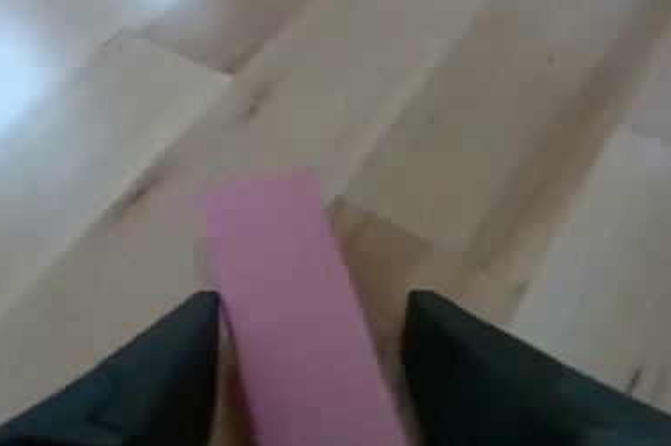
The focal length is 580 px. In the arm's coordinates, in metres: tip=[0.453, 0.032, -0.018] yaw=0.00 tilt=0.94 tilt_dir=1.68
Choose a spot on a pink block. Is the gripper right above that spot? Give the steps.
Pink block: at (308, 358)
Going straight down, the gripper lands at: (320, 320)
Offset right in the image ≈ -0.001 m
Offset up in the image ≈ -0.013 m
Image right, in the arm's axes = (cos(yaw), sin(yaw)) = (cos(0.00), sin(0.00)) = (1.000, 0.000)
Image up, in the arm's axes = (-sin(yaw), cos(yaw)) = (0.000, 1.000)
Move = offset right × image right + offset up × image up = -0.001 × (1.000, 0.000) + (-0.013) × (0.000, 1.000) = (-0.001, -0.013) m
Goal = tip + move = (0.453, 0.032) + (-0.001, -0.013) = (0.452, 0.019) m
Length of the move = √((-0.001)² + (-0.013)²) = 0.013 m
Lined up (within 0.02 m)? 0.013 < 0.02, so yes
